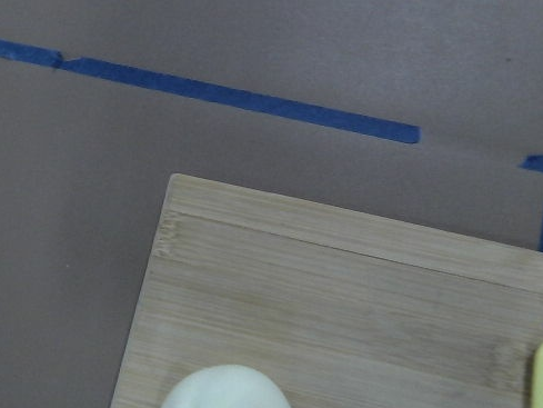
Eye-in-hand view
- farther from lens, the surface at [449, 43] or the surface at [383, 387]: The surface at [449, 43].
- the surface at [490, 55] camera range: 29.8 cm.
- distance camera to the surface at [438, 396]: 24.9 cm.
- estimated depth of the surface at [94, 210]: 27.9 cm.
- viewer distance to the surface at [7, 224]: 27.9 cm.
- the surface at [466, 108] depth from viewpoint: 29.3 cm.
